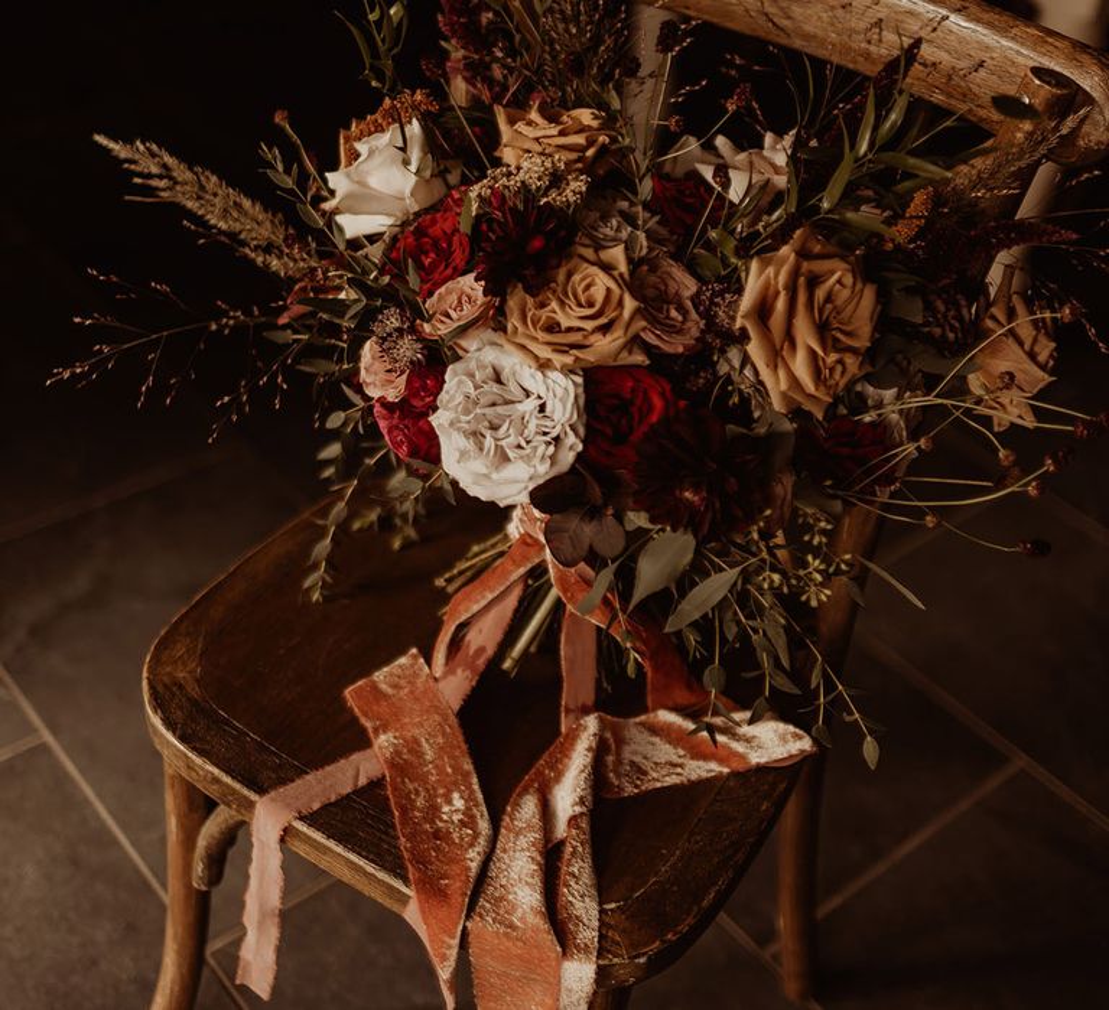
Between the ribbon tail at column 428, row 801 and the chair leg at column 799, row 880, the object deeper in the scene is the chair leg.
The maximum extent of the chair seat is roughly 0.4 m.
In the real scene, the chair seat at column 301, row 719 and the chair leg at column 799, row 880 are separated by 0.5 m, point to point.
